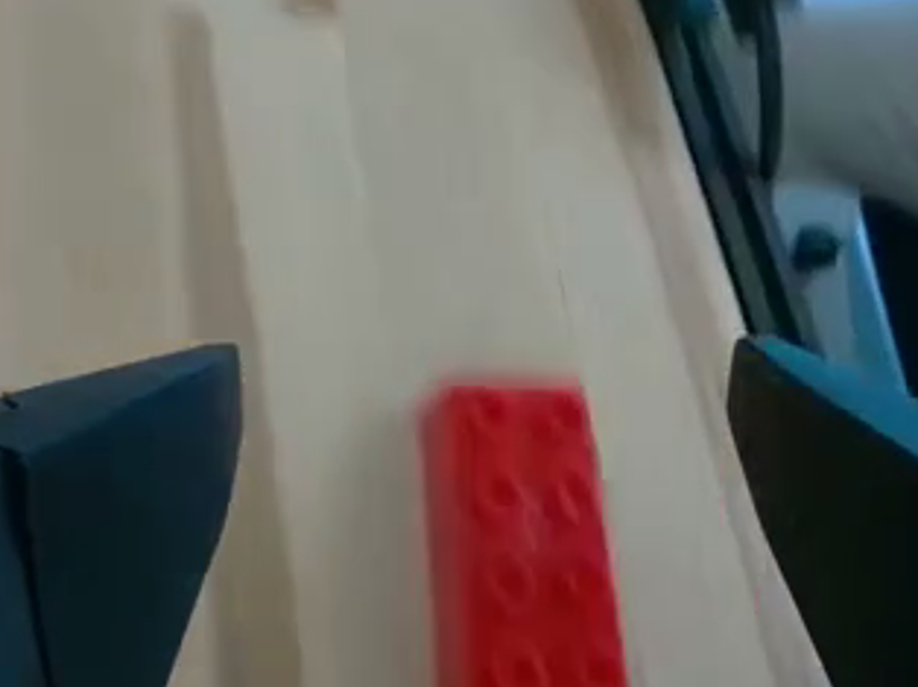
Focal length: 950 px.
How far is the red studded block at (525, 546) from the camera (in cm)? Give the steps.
Physical size ≈ 3.5 cm
Edge pixels: (430, 555), (604, 539)
Size in the image = √((604 − 430)² + (555 − 539)²) = 175 px
Distance from the camera = focal length × physical size ÷ size in the image = 950 × 3.5 ÷ 175 = 19.0 cm
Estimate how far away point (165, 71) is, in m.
0.232
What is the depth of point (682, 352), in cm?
24.0
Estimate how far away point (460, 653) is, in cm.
18.0
